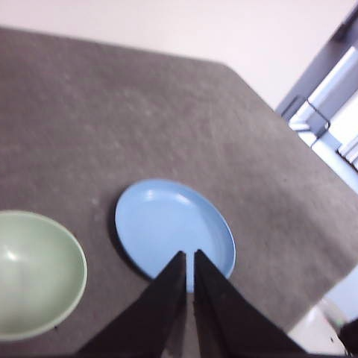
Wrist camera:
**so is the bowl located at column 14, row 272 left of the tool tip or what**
yes

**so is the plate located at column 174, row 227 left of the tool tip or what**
yes

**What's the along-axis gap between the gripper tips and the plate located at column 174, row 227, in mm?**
approximately 371 millimetres

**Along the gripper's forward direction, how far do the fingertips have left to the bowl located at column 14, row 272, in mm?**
approximately 214 millimetres

